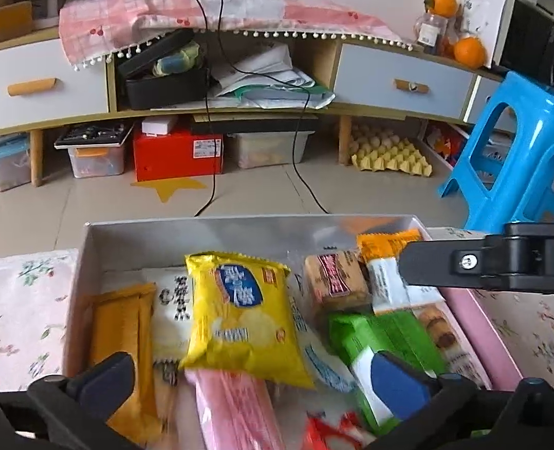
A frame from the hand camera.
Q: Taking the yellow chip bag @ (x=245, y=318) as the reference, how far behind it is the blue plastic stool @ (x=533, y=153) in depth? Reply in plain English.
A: The blue plastic stool @ (x=533, y=153) is 53.2 centimetres farther back.
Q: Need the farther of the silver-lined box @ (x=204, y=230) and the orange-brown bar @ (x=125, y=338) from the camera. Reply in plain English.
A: The silver-lined box is farther.
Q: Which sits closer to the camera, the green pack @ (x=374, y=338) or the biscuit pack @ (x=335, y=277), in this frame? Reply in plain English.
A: Pretty sure it's the green pack.
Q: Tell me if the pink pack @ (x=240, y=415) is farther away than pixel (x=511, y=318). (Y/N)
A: N
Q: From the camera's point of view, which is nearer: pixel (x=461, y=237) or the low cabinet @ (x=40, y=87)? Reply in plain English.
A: I'd say pixel (x=461, y=237).
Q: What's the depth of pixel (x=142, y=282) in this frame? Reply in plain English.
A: It's roughly 24.0 centimetres from the lens.
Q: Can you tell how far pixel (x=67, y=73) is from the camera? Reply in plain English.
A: I'd estimate 71.3 centimetres.
